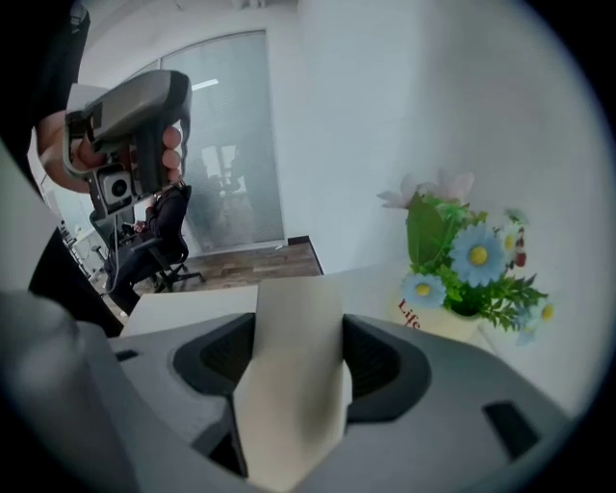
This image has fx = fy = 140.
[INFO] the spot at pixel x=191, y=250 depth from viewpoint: 1740 mm
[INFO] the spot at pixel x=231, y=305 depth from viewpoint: 290 mm
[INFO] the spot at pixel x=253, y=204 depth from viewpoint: 1584 mm
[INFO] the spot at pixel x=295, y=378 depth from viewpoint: 66 mm
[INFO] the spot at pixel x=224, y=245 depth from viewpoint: 1797 mm
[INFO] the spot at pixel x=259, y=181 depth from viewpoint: 1443 mm
